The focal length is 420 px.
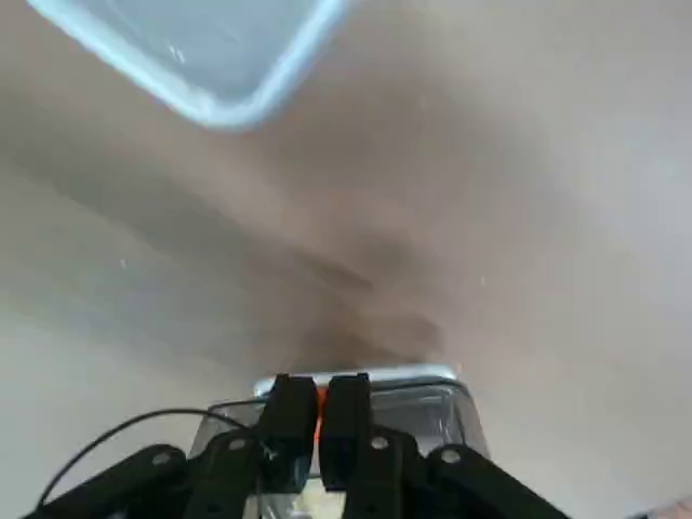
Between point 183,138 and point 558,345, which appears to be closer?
point 183,138

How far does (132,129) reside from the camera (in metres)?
0.18

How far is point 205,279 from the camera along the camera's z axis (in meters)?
0.23

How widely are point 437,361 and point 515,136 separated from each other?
0.14m

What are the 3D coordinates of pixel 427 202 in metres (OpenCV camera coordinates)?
(0.037, -0.029, 0.197)

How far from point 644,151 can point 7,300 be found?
33.6 centimetres

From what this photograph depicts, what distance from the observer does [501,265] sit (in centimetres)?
21.6

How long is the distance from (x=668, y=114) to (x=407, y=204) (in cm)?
11.3

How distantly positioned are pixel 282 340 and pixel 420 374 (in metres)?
0.09

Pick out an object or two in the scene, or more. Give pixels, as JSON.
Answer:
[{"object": "clear drawer", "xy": [422, 413]}]

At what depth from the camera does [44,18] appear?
15.6 centimetres

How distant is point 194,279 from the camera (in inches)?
8.89

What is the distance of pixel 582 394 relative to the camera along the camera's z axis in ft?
0.90

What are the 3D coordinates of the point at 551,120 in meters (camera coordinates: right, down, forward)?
(0.085, -0.060, 0.174)

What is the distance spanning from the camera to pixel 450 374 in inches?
10.23

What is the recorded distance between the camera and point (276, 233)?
0.682 feet

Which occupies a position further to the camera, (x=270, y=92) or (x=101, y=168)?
(x=101, y=168)

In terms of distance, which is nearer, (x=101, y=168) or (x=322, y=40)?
(x=322, y=40)
